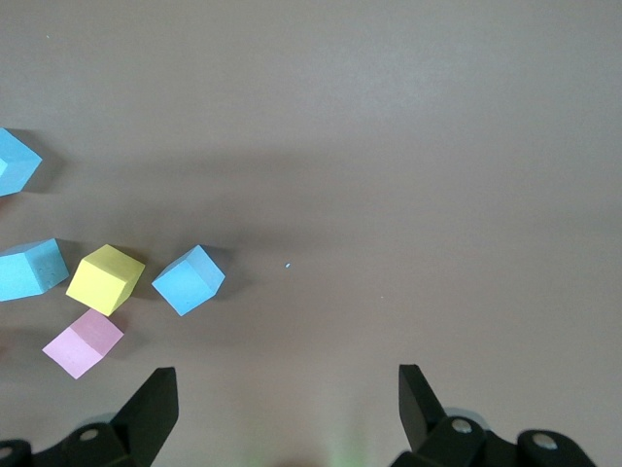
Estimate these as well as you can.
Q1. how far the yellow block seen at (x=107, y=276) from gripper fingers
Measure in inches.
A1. 16.2 inches

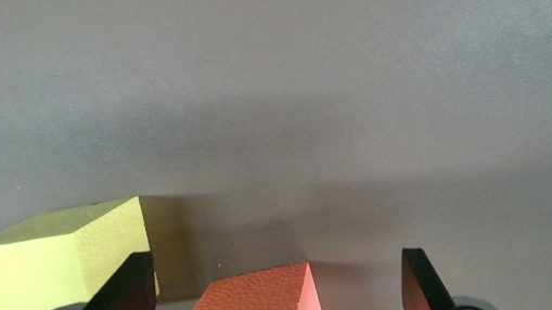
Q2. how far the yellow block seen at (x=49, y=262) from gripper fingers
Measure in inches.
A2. 4.3 inches

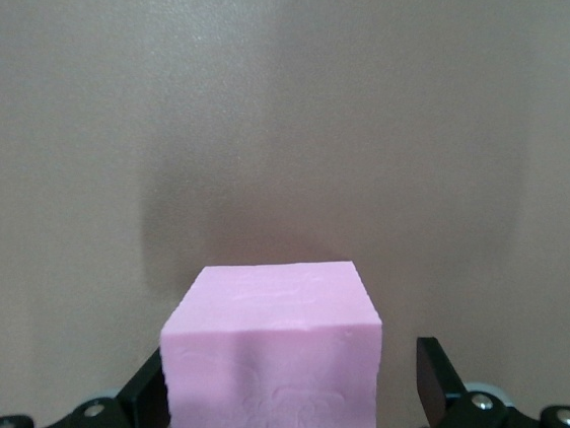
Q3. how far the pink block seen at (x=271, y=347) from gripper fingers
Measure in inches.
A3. 2.3 inches

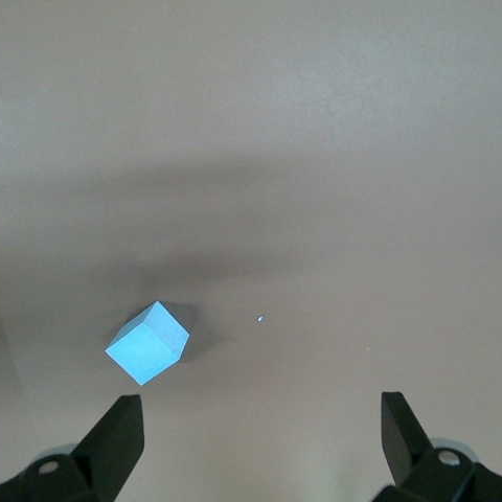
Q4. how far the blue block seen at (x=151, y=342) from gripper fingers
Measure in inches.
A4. 12.9 inches

